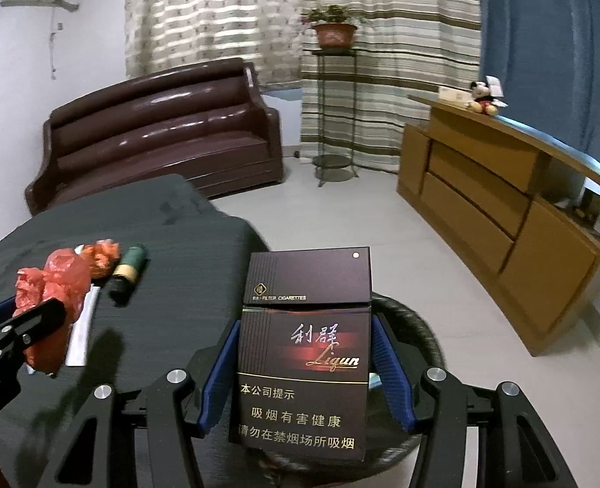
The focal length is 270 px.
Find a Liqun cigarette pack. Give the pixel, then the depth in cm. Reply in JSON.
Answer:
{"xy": [306, 356], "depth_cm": 9.3}

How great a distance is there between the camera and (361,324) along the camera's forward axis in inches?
3.68

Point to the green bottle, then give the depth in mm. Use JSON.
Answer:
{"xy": [130, 269], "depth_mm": 221}

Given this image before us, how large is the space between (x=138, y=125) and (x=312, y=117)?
4.549 ft

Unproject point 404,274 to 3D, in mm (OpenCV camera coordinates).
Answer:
(438, 127, 1059)

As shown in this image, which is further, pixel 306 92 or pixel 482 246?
pixel 306 92

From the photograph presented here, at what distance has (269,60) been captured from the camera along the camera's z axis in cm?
180.2

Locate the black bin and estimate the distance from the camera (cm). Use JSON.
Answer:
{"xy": [415, 330], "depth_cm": 28.1}

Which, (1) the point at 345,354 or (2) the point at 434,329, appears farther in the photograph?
(2) the point at 434,329

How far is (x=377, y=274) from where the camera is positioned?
107.7cm

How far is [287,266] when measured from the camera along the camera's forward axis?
111 millimetres

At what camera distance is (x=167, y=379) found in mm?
68

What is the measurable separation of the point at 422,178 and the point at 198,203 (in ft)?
4.06

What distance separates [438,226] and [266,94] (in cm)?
170.4

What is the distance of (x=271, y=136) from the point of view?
1613mm

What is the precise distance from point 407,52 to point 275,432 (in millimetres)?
2002

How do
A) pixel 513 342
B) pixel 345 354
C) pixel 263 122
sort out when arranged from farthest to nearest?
pixel 263 122 > pixel 513 342 > pixel 345 354

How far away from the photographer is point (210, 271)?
0.24 metres

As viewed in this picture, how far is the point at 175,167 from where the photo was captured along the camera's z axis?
1.47 metres

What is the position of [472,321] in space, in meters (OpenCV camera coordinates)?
(0.644, 0.282, 0.815)
